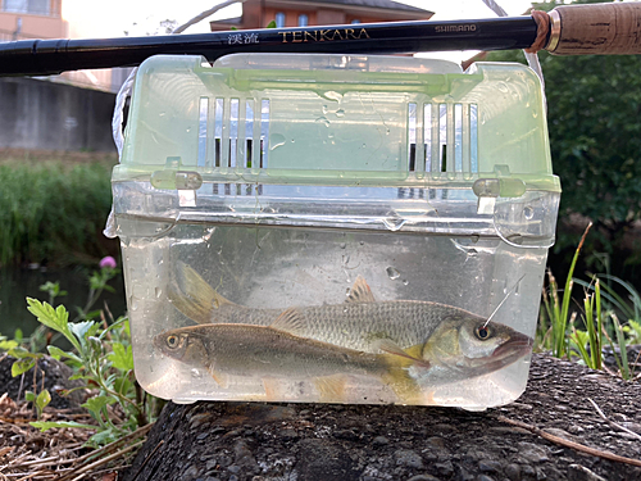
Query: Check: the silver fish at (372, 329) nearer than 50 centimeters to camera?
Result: yes
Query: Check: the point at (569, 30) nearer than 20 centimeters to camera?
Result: no
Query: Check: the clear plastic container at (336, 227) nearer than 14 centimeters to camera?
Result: no
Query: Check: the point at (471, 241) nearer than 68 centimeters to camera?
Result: yes
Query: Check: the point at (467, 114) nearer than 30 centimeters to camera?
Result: no
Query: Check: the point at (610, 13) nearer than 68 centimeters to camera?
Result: yes
